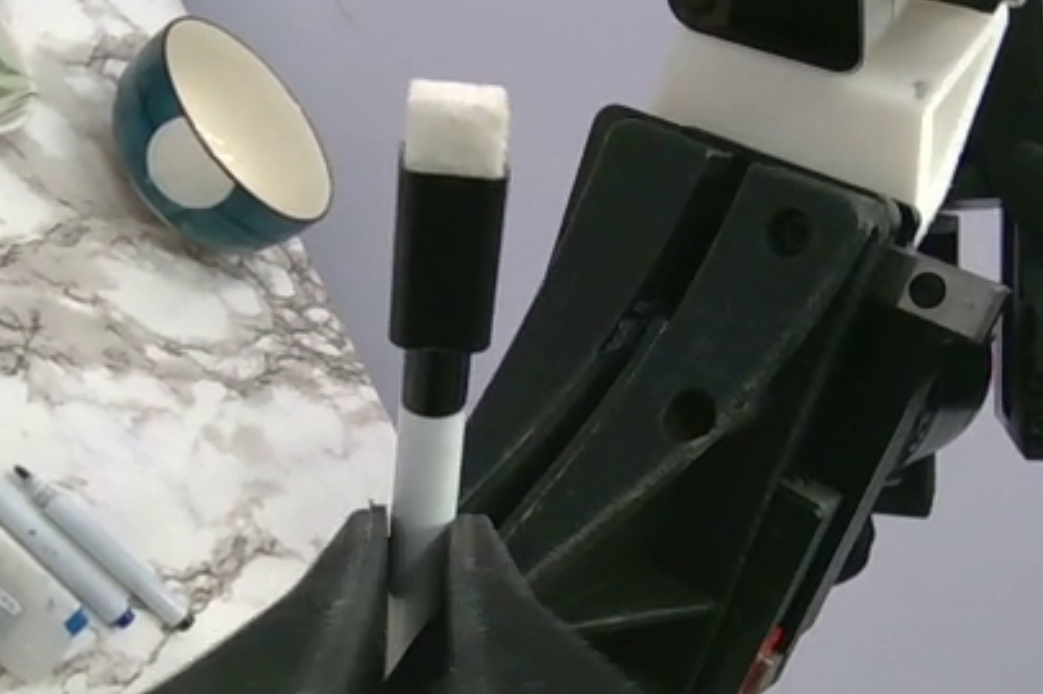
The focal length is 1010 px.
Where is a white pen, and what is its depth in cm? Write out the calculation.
Position in the image: (57, 505)
Edges: (17, 465), (186, 627)
Size in the image = √((186 − 17)² + (627 − 465)²) = 234 px
Actual size ≈ 8.6 cm
Depth = focal length × actual size ÷ size in the image = 1010 × 8.6 ÷ 234 = 37.1 cm
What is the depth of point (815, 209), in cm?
15.5
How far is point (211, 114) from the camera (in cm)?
49.6
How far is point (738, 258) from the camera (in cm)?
16.0
